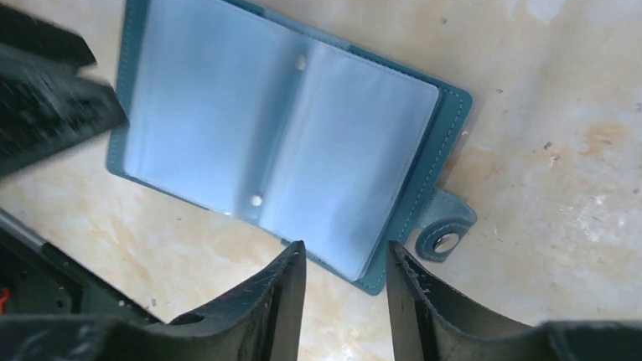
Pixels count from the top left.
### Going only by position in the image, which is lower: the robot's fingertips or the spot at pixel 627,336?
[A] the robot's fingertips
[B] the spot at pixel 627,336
[B] the spot at pixel 627,336

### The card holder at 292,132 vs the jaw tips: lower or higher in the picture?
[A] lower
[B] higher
[B] higher

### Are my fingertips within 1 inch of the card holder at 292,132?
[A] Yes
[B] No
[B] No

